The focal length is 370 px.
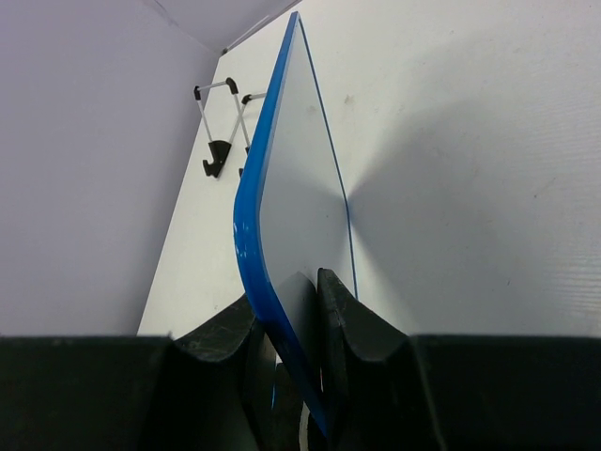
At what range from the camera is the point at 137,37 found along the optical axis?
83.2 cm

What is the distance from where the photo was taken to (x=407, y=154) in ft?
1.255

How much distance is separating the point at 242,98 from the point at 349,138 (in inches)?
14.19

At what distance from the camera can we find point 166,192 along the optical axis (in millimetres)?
871

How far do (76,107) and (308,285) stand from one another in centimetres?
81.2

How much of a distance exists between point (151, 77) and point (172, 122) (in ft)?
0.358

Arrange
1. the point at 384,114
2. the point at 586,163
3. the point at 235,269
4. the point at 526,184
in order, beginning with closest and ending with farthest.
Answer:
the point at 586,163, the point at 526,184, the point at 384,114, the point at 235,269

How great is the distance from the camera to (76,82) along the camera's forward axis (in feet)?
2.463

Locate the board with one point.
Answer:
(302, 179)

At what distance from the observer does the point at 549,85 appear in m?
0.295

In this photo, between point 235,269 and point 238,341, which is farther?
point 235,269

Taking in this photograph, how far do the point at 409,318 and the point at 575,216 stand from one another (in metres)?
0.146

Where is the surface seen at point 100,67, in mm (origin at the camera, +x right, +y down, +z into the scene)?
(-424, -335, 780)

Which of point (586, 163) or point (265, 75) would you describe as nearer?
point (586, 163)

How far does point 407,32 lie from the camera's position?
17.31 inches

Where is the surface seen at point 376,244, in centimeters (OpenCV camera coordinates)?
(7.9, 2.1, 37.7)

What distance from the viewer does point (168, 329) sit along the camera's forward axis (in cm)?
66.6

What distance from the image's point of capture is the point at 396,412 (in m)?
0.030
